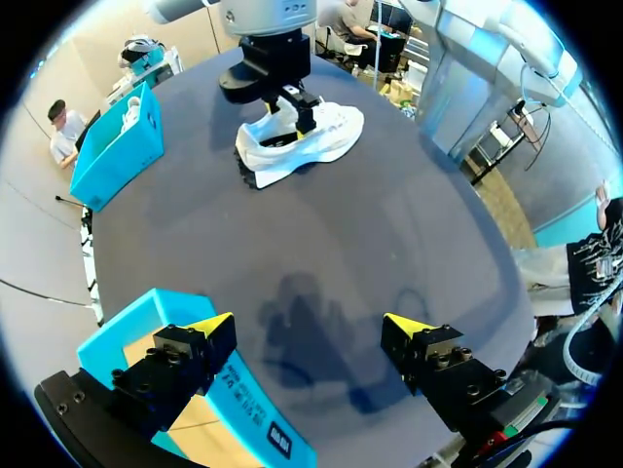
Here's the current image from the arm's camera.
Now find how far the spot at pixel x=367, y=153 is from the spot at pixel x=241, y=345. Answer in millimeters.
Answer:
451 millimeters
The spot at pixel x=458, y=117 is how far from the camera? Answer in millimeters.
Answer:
531 millimeters
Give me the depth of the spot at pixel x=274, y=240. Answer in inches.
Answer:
13.8 inches
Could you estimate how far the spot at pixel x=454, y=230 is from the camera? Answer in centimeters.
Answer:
36.3 centimeters
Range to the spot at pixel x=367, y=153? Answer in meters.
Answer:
0.414 meters
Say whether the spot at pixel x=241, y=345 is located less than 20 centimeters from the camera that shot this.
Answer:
Nope
